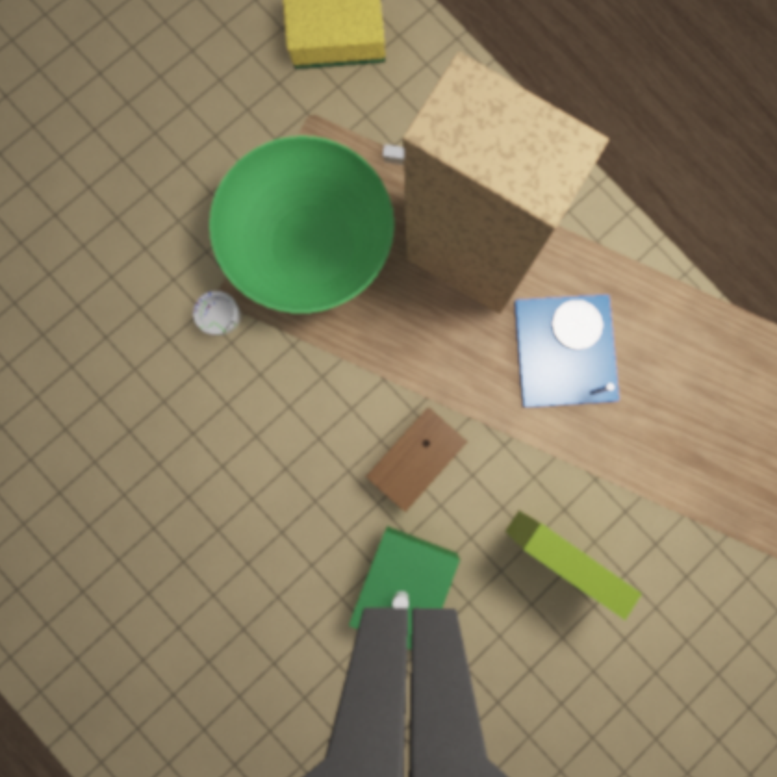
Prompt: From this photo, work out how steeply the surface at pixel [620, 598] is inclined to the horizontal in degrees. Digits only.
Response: 0

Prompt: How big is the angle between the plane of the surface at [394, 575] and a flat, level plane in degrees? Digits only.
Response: 0

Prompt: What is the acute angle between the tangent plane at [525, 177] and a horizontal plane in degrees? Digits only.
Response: 0

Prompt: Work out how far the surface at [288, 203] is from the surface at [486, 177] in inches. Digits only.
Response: 10.1

